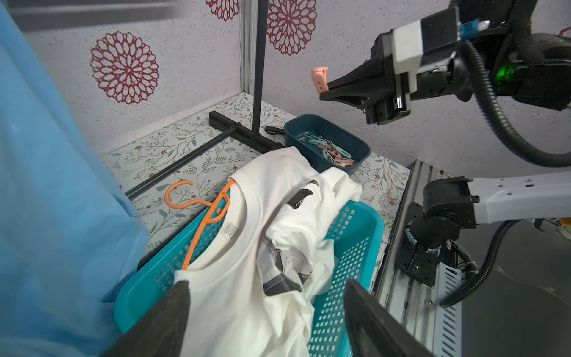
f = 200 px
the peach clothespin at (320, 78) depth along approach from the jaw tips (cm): 20.3
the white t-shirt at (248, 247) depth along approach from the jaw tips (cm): 14.7
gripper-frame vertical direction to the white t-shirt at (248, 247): down
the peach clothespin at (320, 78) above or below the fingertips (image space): above
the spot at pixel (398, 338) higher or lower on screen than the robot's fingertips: lower
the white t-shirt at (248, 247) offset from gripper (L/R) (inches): 1.3 left
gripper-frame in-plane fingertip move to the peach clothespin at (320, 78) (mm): 59 right, 78 up
